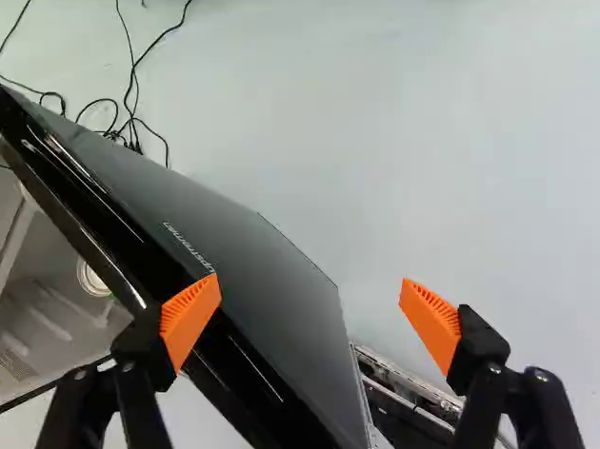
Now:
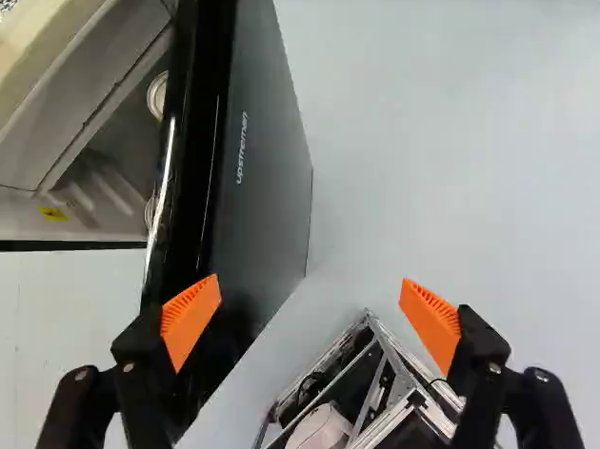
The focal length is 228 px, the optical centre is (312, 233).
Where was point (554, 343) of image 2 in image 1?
[541, 320]
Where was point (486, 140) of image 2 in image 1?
[414, 144]
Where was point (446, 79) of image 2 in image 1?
[361, 98]
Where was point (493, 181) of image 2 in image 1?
[433, 180]
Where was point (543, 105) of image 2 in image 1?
[458, 95]
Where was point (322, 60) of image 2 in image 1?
[242, 112]
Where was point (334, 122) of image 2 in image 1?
[269, 166]
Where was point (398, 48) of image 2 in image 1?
[309, 81]
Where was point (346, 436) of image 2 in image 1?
out of view
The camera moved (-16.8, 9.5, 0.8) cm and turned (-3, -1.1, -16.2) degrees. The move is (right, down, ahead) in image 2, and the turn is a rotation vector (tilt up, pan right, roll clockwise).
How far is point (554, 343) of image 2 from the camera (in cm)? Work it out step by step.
In image 1: (541, 320)
Lens distortion: too large to triangulate
Depth: about 85.6 cm
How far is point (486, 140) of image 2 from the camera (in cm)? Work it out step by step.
In image 1: (414, 144)
Lens distortion: small
Without the rotation = (414, 144) rotated by (3, 1.1, 16.2) degrees = (444, 163)
Disparity in x = 444 - 486 = -42 px
Pixels from centre = 444 - 312 = 132 px
Depth = (focal length * move right - pixels from centre * move ahead) / disparity = (228 * (-16.8) - 132 * 0.8) / (-42) = (-3830.4 - 105.6) / (-42) = -3936 / (-42) = 93.7 cm
